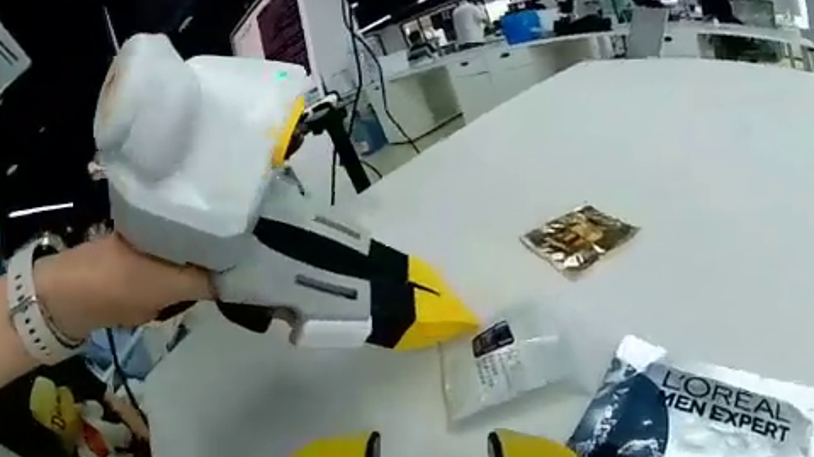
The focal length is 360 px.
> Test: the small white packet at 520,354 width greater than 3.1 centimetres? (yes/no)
Yes.
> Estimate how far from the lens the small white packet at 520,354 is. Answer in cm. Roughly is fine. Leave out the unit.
17
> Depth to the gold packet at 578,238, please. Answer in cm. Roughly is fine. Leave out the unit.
23
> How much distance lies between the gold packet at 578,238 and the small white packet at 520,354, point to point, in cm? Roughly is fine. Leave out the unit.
10
